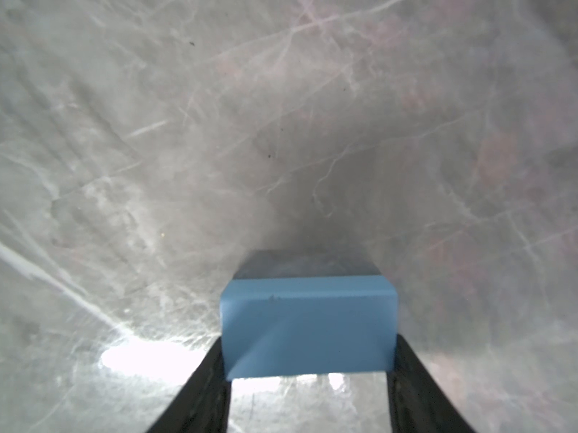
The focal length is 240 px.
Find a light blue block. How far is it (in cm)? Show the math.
Location: (307, 341)
Edges: (222, 330), (397, 321)
Span in pixels = sqrt((397 - 222)^2 + (330 - 321)^2) = 175 px
Physical span ≈ 5.9 cm
Distance from the camera = focal length * physical span / span in pixels = 240 * 5.9 / 175 = 8.1 cm
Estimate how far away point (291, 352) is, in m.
0.082
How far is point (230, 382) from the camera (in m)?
0.092
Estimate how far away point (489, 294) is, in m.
0.102
